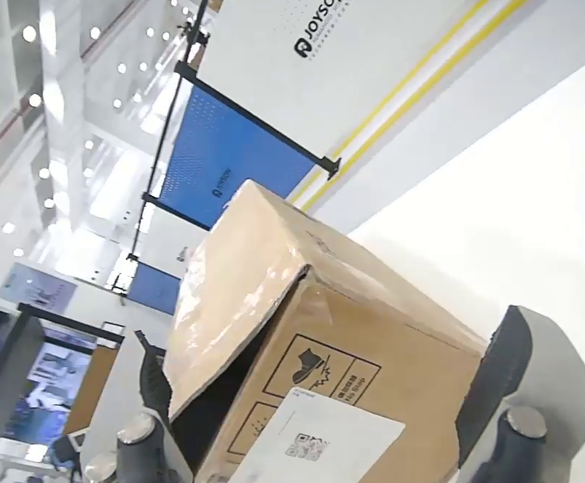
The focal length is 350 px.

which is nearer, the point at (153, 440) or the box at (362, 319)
Looks like the point at (153, 440).
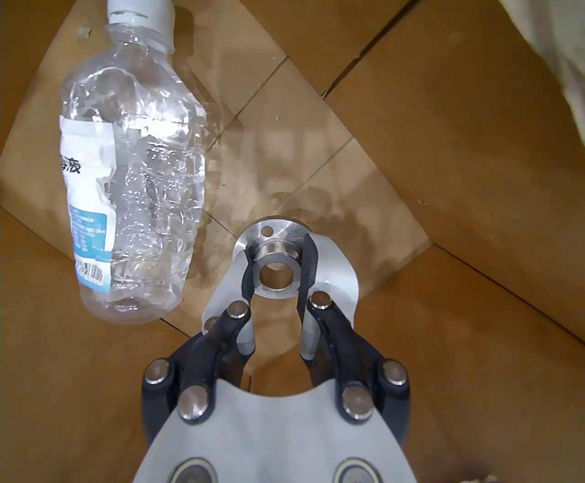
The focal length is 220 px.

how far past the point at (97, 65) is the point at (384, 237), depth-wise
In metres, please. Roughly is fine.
0.09m behind.
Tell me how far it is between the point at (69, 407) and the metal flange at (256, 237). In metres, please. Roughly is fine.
I'd say 0.15m.
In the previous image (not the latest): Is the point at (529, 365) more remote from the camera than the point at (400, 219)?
Nope.
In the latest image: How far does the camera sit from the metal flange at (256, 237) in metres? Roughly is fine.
Depth: 0.12m.
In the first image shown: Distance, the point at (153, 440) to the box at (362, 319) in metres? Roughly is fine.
Estimated: 0.10m.
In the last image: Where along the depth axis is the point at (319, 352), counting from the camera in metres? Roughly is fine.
Close to 0.08m.
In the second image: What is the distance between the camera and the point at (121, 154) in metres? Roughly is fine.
It's 0.11m away.
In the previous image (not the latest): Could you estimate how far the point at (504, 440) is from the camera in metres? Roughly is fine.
0.06m from the camera.
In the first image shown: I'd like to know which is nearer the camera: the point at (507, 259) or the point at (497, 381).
Looks like the point at (497, 381).
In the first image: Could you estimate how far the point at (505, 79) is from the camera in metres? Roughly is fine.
Close to 1.34m.
